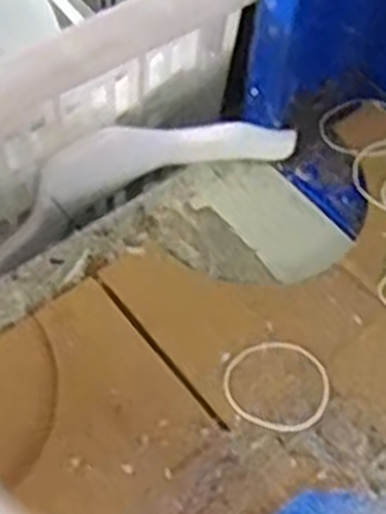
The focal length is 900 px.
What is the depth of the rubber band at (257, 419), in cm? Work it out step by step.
Edges: (222, 388), (331, 388)
True size ≈ 6.1 cm
Size in the image = 331 - 222 = 109 px
Distance = focal length × true size / size in the image = 900 × 6.1 / 109 = 50.4 cm
